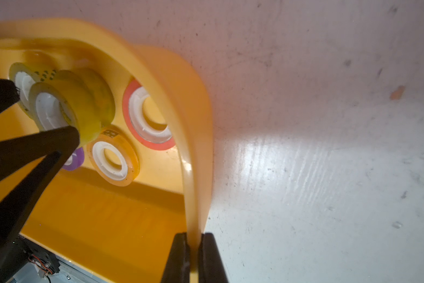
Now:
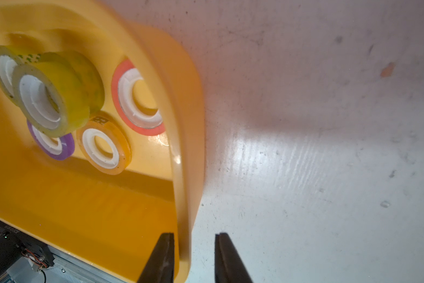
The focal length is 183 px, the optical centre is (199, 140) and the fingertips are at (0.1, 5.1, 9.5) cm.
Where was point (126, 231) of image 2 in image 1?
[133, 244]
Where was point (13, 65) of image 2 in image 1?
[30, 81]
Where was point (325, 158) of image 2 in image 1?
[334, 177]
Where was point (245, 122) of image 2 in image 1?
[253, 139]
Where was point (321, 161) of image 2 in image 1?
[330, 179]
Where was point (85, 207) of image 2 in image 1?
[93, 217]
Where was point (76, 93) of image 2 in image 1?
[88, 108]
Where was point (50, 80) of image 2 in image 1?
[65, 97]
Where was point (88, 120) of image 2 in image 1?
[99, 134]
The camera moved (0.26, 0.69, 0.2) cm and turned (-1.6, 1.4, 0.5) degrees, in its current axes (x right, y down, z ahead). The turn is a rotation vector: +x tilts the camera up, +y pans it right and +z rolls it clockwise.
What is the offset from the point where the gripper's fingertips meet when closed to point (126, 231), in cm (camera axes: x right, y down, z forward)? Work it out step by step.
Match in image 1: (133, 244)
Lens distortion: small
Without the rotation = (133, 244) rotated by (1.6, -1.4, -0.5) degrees = (130, 239)
Shift in y = 239 - 231 = 8 px, too small to triangulate
Estimated depth ≈ 16.1 cm
Right of the camera ≈ -6.4 cm
Down from the camera ≈ 7.5 cm
Offset = (right, down, depth) - fingertips = (-6.4, 7.5, 16.1) - (0.1, 5.1, 9.5) = (-6.5, 2.4, 6.6) cm
Between the fingers? no
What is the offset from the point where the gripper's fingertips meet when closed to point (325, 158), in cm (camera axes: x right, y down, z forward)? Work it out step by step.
Match in image 1: (334, 177)
Lens distortion: small, but non-square pixels can throw off triangulation
Estimated depth ≈ 11.4 cm
Right of the camera = (x - centre x) × depth / focal length = (325 - 199) × 11.4 / 183 = 7.8 cm
Down from the camera = (y - centre y) × depth / focal length = (158 - 140) × 11.4 / 183 = 1.1 cm
Offset = (right, down, depth) - fingertips = (7.8, 1.1, 11.4) - (0.1, 5.1, 9.5) = (7.7, -4.0, 1.9) cm
Between the fingers? no
